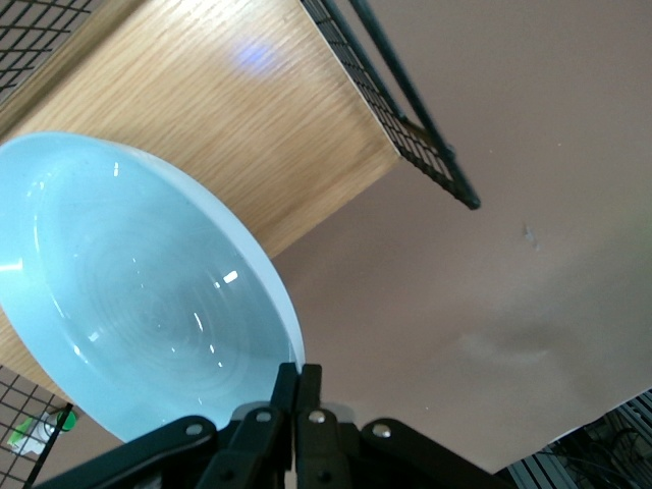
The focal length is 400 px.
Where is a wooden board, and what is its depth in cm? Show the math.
Position in the image: (224, 122)
Opposite edges: (118, 27), (285, 247)
Span in the image = sqrt((285 - 118)^2 + (247 - 27)^2) = 276 px
True span: about 14.0 cm
Depth = focal length * true span / span in the image = 400 * 14.0 / 276 = 20.3 cm
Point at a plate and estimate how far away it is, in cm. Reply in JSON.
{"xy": [132, 295], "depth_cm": 19.1}
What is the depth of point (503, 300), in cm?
50.2
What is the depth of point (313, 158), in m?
0.22
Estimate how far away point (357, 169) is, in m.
0.23
